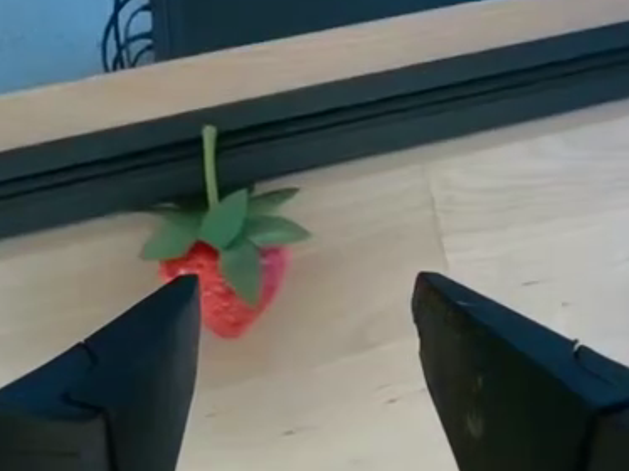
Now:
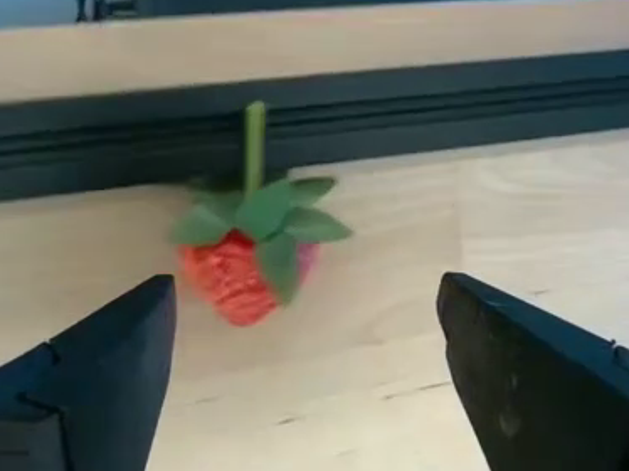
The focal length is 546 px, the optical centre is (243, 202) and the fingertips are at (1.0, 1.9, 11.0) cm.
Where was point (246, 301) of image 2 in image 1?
[222, 311]
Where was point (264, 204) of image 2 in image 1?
[224, 215]
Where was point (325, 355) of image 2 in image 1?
[320, 361]
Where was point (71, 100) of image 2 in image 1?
[49, 143]
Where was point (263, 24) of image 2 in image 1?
[226, 58]
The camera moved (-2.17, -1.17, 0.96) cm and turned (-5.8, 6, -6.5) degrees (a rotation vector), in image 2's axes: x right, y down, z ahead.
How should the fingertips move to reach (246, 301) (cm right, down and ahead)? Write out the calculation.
Match in image 1: (222, 311)
Lens distortion: small
Without the rotation = (222, 311) rotated by (5.8, -6, 6.5) degrees = (156, 249)
Disparity in x = 156 - 246 = -90 px
Pixels from centre = 156 - 243 = -87 px
Depth = (focal length · move right - pixels from centre · move ahead) / disparity = (546 · (-2.17) - (-87) · 0.96) / (-90) = (-1184.82 - (-83.52)) / (-90) = -1101.3 / (-90) = 12.2 cm
Right of the camera = (x - centre x) · depth / focal length = (246 - 243) · 12.2 / 546 = 0.1 cm
Down from the camera = (y - centre y) · depth / focal length = (301 - 202) · 12.2 / 546 = 2.2 cm
Offset = (right, down, depth) - fingertips = (0.1, 2.2, 12.2) - (1.0, 1.9, 11.0) = (-0.9, 0.3, 1.2) cm
Between the fingers? maybe
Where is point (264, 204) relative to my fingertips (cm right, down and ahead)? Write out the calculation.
Match in image 1: (224, 215)
Lens distortion: small
Without the rotation = (224, 215) rotated by (5.8, -6, 6.5) degrees = (168, 154)
Disparity in x = 168 - 264 = -96 px
Pixels from centre = 168 - 243 = -75 px
Depth = (focal length · move right - pixels from centre · move ahead) / disparity = (546 · (-2.17) - (-75) · 0.96) / (-96) = (-1184.82 - (-72)) / (-96) = -1112.82 / (-96) = 11.6 cm
Right of the camera = (x - centre x) · depth / focal length = (264 - 243) · 11.6 / 546 = 0.4 cm
Down from the camera = (y - centre y) · depth / focal length = (204 - 202) · 11.6 / 546 = 0.0 cm
Offset = (right, down, depth) - fingertips = (0.4, 0.0, 11.6) - (1.0, 1.9, 11.0) = (-0.6, -1.9, 0.6) cm
Between the fingers? maybe
